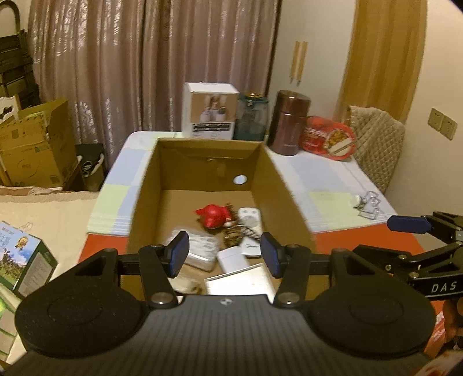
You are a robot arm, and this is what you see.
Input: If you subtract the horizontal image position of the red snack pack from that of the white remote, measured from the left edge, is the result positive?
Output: no
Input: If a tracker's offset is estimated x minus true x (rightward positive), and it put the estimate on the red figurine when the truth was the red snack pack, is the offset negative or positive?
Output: negative
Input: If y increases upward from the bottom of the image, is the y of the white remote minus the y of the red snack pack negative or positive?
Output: negative
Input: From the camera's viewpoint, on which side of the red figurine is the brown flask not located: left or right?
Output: left
